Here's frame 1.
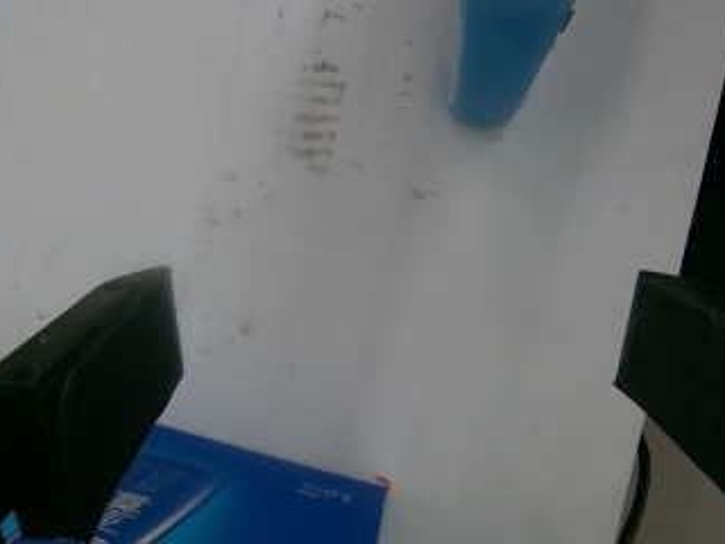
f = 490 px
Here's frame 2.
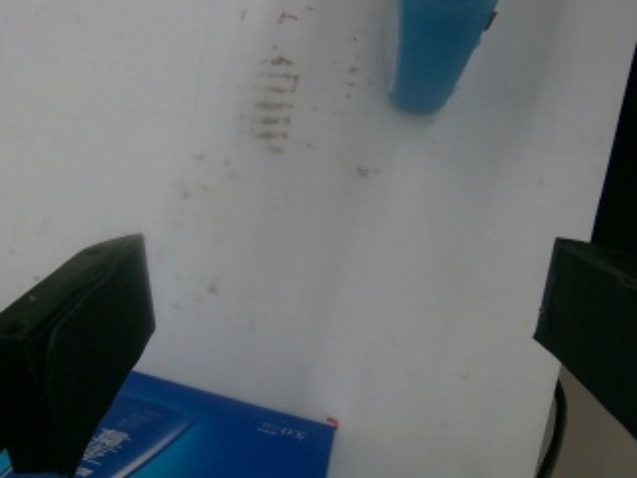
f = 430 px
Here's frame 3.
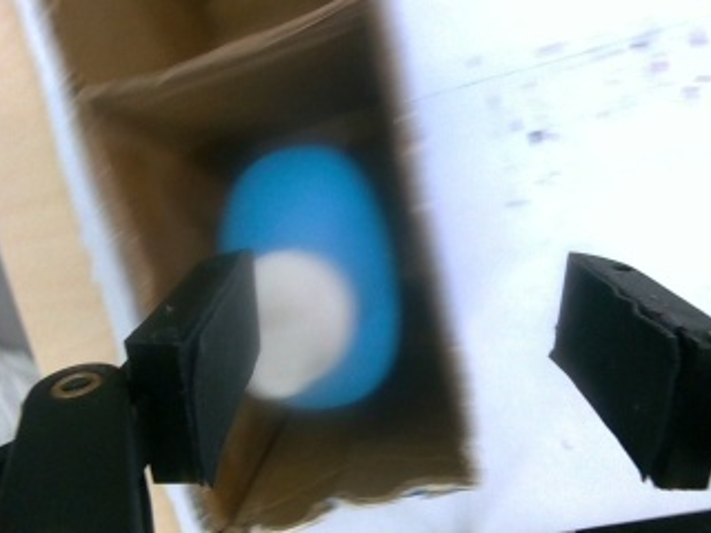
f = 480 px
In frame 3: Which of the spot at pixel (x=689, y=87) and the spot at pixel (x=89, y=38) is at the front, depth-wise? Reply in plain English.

Pretty sure it's the spot at pixel (x=89, y=38).

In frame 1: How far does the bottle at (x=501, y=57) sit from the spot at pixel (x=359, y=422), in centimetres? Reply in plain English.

The distance is about 22.8 cm.

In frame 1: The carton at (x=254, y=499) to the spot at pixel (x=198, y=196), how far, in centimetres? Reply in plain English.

roughly 19.5 cm

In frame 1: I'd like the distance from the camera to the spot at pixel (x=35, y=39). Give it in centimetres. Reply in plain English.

Somewhere near 34.4 cm.

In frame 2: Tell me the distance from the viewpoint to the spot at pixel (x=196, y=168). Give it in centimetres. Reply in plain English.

Roughly 33.2 cm from the viewpoint.

